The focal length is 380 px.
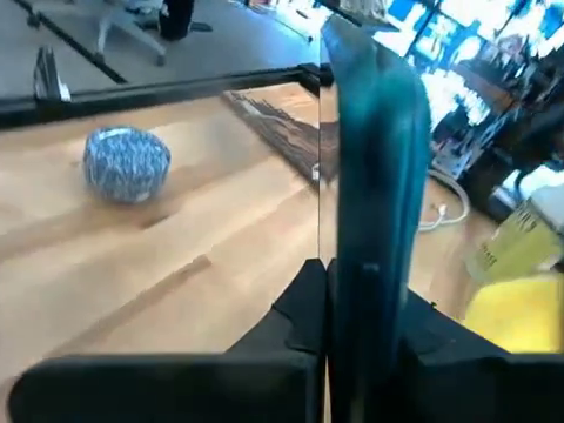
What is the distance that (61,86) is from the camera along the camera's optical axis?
347mm

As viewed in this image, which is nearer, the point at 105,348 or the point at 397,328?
the point at 397,328

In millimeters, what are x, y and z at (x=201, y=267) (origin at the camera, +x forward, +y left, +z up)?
(299, 62, -43)

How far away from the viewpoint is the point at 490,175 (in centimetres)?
58.9

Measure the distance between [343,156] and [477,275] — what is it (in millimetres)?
455

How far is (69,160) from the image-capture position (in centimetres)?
32.6

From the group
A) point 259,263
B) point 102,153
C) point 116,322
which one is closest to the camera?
point 116,322

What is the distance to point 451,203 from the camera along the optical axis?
574 millimetres

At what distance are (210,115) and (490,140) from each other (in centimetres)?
42.2

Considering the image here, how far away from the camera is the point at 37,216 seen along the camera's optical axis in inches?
10.78

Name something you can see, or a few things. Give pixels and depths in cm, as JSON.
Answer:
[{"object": "tablet", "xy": [370, 176], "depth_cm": 5.8}]

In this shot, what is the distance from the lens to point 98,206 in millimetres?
302

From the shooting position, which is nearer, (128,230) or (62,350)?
(62,350)

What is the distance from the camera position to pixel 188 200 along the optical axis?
13.76 inches

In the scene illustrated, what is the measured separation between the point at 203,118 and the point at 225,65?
252.9 cm

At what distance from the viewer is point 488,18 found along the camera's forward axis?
276.2 centimetres

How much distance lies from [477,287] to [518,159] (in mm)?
253

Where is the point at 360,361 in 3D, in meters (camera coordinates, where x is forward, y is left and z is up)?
(0.065, -0.014, -0.026)
